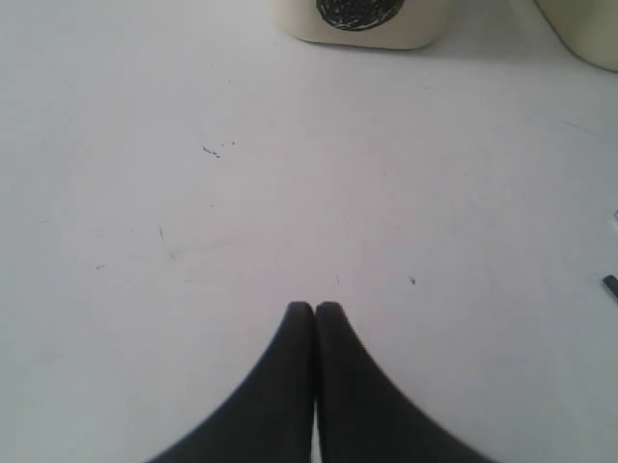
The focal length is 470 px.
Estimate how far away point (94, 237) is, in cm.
25.0
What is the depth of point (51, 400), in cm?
19.5
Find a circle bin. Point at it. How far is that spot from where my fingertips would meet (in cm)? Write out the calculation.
Where the fingertips would meet: at (314, 336), depth ≈ 12.0 cm
Circle bin: at (359, 20), depth ≈ 37.3 cm
Forward = object depth - fingertip depth = 37.3 - 12.0 = 25.3 cm
Right of the fingertips ≈ 3.9 cm
Down from the fingertips ≈ -18.0 cm
Distance = √(forward² + right² + down²) = √(25.3² + 3.9² + (-18.0)²) = 31.3 cm
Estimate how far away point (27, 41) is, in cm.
36.6
